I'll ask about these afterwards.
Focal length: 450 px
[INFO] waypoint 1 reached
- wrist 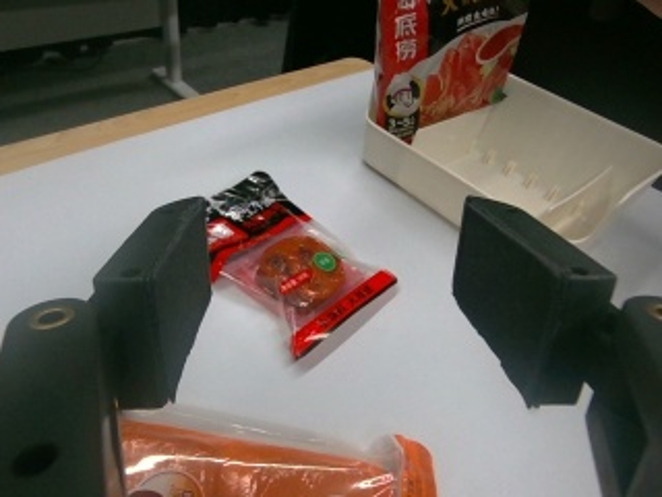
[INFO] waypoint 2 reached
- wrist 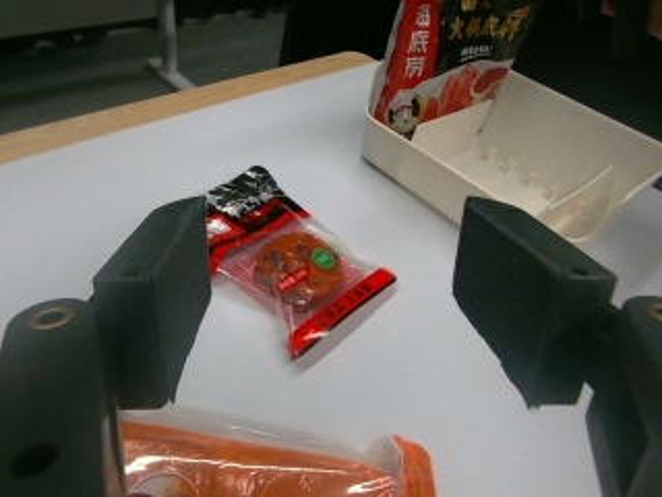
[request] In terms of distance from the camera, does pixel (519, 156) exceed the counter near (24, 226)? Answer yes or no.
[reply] yes
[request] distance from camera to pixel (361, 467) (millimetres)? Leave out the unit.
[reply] 230
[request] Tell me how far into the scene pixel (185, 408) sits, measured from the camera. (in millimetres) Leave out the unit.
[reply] 245
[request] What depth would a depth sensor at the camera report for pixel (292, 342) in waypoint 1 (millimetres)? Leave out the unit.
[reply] 281
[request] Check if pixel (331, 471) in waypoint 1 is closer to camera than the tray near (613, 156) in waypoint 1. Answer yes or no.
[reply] yes
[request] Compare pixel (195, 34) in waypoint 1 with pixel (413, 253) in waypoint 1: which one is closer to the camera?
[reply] pixel (413, 253) in waypoint 1
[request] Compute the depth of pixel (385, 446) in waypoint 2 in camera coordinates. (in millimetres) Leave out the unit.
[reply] 253
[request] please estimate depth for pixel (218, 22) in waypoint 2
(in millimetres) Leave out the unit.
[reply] 2444
